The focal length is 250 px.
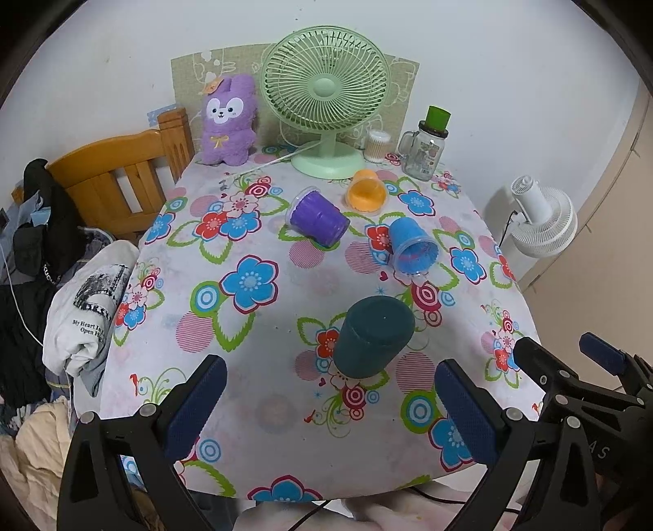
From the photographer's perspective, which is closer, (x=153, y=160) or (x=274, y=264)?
(x=274, y=264)

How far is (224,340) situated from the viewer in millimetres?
295

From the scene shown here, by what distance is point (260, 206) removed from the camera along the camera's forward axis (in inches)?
17.34

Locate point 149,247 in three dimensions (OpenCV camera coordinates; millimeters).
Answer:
(-319, -66, 363)

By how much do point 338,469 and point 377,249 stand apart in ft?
1.071

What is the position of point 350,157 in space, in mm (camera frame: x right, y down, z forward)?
(53, -300, 540)

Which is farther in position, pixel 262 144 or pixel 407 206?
pixel 262 144

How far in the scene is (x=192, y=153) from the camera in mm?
540

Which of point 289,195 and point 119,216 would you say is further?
point 119,216

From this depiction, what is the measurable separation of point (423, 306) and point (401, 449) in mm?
204

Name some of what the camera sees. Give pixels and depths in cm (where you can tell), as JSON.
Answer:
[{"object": "dark teal cup", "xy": [374, 336], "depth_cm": 20.3}, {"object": "green lid", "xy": [438, 119], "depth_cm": 43.1}, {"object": "purple plush toy", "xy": [229, 121], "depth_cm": 43.5}, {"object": "wooden chair", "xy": [102, 193]}, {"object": "green desk fan", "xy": [325, 98], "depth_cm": 32.8}, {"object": "orange cup", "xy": [366, 192], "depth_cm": 45.0}]

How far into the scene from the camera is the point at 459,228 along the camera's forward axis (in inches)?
18.59

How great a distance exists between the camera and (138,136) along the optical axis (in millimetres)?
432

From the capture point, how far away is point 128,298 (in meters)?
0.302

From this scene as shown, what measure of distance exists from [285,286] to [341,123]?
312 mm

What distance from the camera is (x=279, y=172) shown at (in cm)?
51.2

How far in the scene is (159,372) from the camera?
25.5 cm

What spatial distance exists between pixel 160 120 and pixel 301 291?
56.4 centimetres
